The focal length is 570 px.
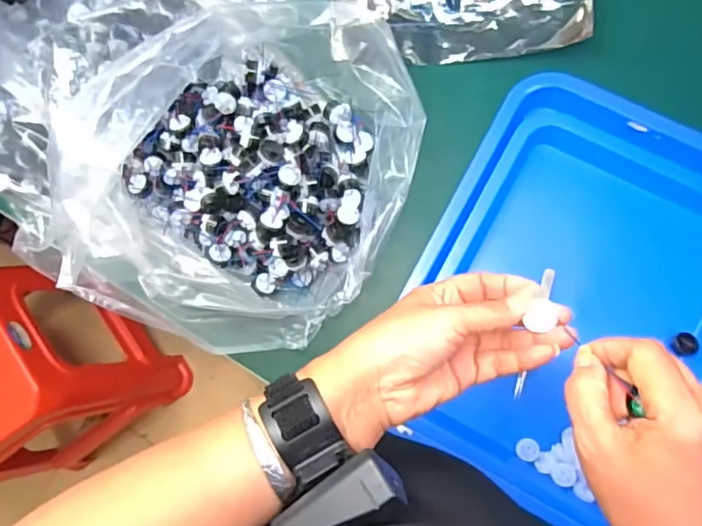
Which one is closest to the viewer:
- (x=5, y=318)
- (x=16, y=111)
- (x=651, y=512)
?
(x=651, y=512)

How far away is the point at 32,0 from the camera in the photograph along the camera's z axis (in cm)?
58.2

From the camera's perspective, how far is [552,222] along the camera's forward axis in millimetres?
590

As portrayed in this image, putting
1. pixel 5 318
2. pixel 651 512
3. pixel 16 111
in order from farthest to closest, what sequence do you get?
pixel 5 318, pixel 16 111, pixel 651 512

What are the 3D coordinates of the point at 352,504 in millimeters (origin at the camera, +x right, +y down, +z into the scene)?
(0, 124, 286)

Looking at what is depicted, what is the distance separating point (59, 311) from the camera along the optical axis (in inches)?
55.13

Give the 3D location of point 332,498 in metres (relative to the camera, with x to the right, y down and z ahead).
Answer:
(-0.010, 0.124, 0.292)

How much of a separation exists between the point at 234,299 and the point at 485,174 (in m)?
0.273

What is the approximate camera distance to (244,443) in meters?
0.303

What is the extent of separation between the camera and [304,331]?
1.811 ft

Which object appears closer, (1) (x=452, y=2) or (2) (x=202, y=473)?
(2) (x=202, y=473)

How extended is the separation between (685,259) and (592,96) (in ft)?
0.602

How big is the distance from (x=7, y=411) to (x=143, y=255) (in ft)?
1.950

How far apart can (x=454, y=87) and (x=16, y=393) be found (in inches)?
32.18

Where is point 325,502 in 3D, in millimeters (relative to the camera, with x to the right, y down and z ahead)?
(-14, 126, 293)

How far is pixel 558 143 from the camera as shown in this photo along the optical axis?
0.578 meters

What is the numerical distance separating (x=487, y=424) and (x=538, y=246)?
0.188 meters

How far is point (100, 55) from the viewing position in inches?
21.56

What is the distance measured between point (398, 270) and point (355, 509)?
34.4 cm

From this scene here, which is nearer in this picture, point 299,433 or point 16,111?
point 299,433

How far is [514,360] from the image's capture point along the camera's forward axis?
1.190 ft

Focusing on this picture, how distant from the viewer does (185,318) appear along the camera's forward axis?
1.815ft

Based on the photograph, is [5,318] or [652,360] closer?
[652,360]
